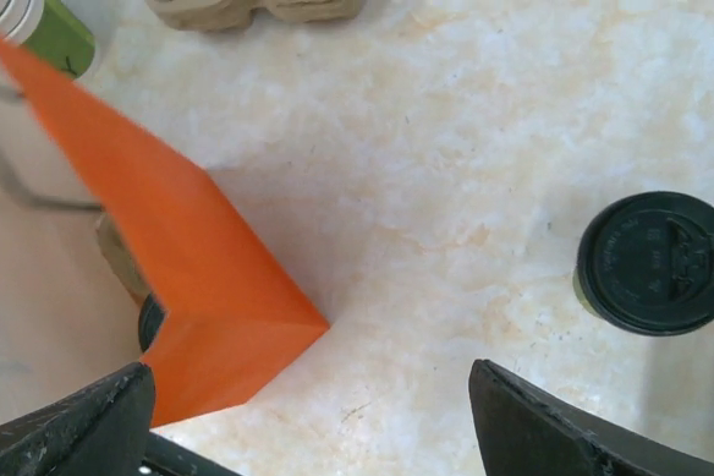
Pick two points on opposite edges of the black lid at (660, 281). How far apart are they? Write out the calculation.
True span ≈ 8.6 cm
Endpoints: (660, 192), (660, 334)
Apparent span = 334 - 192 = 142 px
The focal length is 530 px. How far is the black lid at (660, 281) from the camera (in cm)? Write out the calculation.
Depth = focal length * true span / apparent span = 530 * 8.6 / 142 = 32.1 cm
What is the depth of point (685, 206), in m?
0.312
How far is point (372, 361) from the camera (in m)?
0.474
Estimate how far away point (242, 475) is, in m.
0.501
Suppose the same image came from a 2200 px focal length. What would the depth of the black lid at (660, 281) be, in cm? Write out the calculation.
Depth = focal length * true span / apparent span = 2200 * 8.6 / 142 = 133.2 cm
